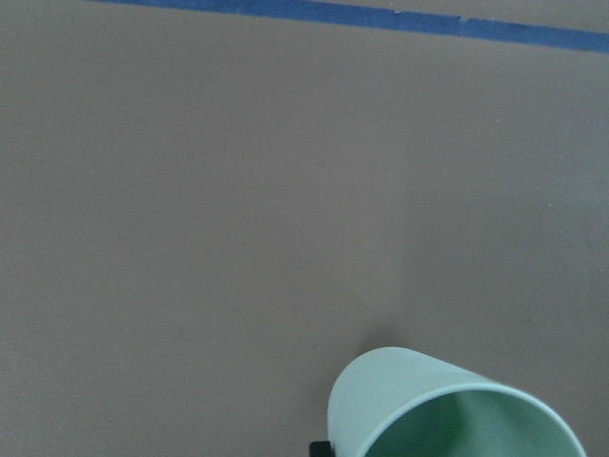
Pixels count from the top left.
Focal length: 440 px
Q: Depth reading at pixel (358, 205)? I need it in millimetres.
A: about 212 millimetres
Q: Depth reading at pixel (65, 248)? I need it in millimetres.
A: about 202 millimetres
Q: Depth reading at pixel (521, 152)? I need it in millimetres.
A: about 217 millimetres
